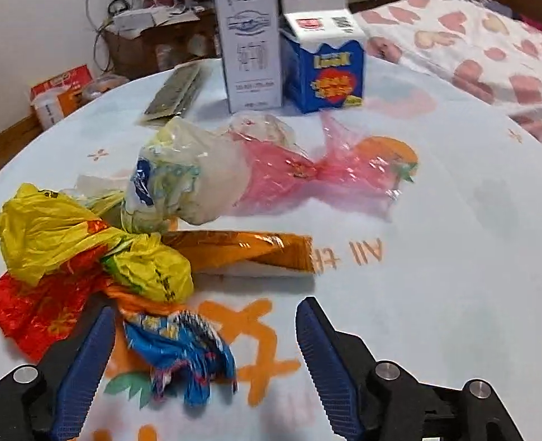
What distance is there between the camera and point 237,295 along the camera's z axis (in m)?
0.185

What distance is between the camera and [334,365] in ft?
0.283

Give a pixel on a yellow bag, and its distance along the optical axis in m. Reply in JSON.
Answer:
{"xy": [61, 232], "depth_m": 0.143}

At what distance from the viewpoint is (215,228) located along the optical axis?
21.9cm

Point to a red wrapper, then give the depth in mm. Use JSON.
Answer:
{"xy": [38, 305], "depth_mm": 143}

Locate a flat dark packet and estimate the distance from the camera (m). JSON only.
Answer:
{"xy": [175, 95], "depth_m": 0.326}

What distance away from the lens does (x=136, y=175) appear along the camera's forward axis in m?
0.155

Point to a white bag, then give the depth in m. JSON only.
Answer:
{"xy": [189, 182], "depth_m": 0.151}

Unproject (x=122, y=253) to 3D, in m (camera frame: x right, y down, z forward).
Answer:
(-0.071, 0.016, 0.154)

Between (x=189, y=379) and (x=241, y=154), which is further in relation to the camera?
(x=241, y=154)

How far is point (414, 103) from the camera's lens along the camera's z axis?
32.6 cm

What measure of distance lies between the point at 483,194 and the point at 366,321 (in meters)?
0.151

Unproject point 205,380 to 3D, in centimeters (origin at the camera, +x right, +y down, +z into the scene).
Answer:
(-2.5, 6.7, 13.1)

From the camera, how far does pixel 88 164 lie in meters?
0.270

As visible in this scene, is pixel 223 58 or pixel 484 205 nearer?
pixel 484 205

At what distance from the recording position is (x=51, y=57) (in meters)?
1.488

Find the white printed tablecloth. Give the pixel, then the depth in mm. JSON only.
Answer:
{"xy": [457, 271], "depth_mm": 189}

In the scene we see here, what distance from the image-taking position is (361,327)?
17.0 cm

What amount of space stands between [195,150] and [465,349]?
171 millimetres

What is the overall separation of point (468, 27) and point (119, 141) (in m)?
1.097

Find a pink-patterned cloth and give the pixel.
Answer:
(541, 76)

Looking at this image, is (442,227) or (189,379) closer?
(189,379)

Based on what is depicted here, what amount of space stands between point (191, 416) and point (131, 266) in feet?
0.249
